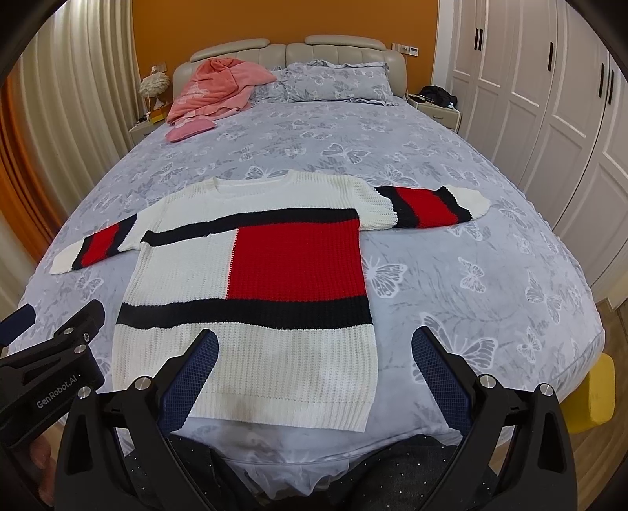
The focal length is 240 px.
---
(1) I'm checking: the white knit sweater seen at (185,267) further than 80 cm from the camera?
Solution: no
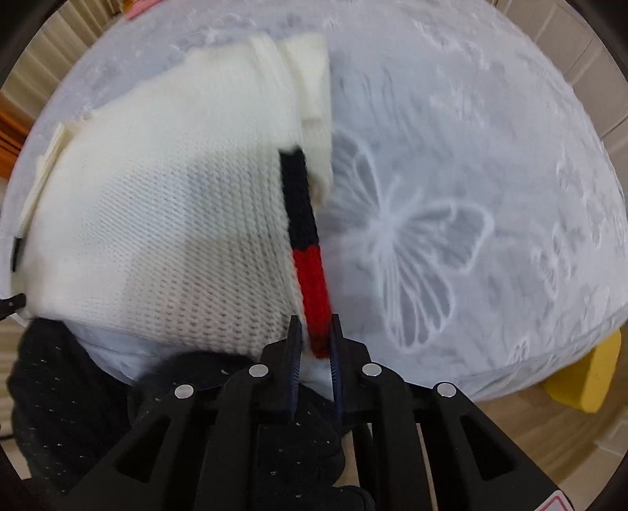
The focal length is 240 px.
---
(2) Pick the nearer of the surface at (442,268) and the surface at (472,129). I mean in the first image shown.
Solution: the surface at (442,268)
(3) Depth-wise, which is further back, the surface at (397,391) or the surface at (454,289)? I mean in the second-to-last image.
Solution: the surface at (454,289)
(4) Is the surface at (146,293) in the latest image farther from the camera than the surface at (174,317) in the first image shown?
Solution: no
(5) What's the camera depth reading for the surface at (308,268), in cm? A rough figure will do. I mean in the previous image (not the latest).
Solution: 38 cm
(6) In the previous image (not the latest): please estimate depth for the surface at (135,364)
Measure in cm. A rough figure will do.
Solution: 27 cm
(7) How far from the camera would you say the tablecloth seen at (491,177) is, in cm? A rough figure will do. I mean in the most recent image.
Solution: 15 cm
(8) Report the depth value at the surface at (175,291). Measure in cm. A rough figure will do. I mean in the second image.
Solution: 13 cm
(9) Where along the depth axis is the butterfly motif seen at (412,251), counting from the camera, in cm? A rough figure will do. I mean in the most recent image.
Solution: 14 cm
